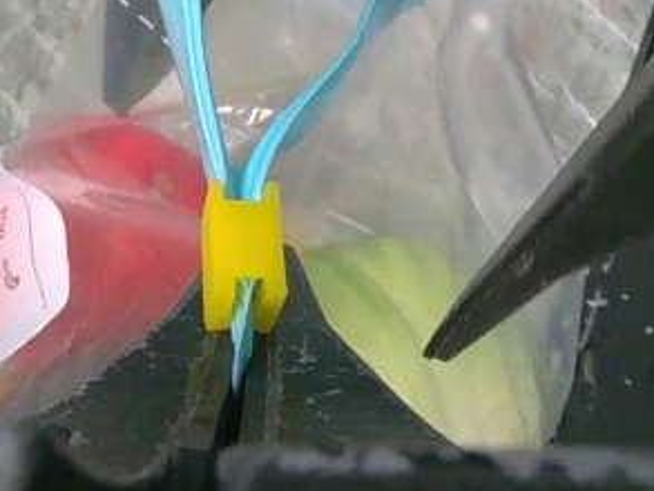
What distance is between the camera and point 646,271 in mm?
411

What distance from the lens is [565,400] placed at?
1.284 feet

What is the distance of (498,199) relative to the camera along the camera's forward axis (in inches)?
16.13

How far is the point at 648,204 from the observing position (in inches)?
5.22

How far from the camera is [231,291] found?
11.2cm

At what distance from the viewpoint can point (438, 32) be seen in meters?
0.426

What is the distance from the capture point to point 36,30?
0.411 metres

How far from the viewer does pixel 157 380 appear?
0.298ft

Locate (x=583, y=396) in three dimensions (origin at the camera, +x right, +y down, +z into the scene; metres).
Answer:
(0.101, 0.059, 0.392)

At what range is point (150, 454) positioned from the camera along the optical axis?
0.237 ft
